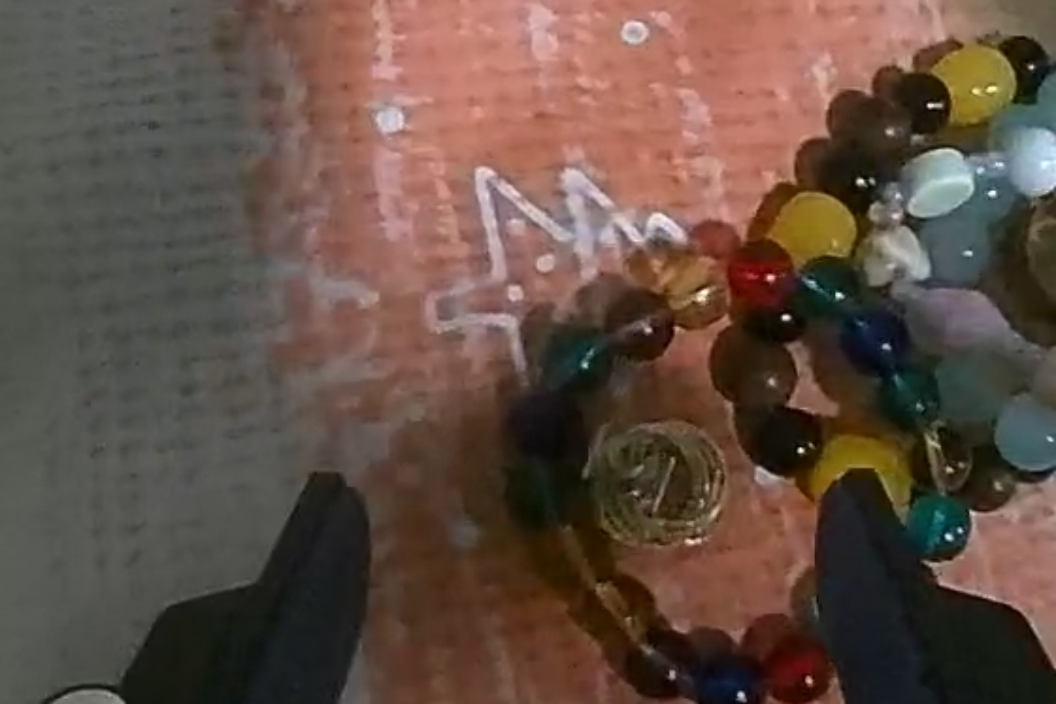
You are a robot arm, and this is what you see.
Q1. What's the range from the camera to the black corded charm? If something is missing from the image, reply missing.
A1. missing

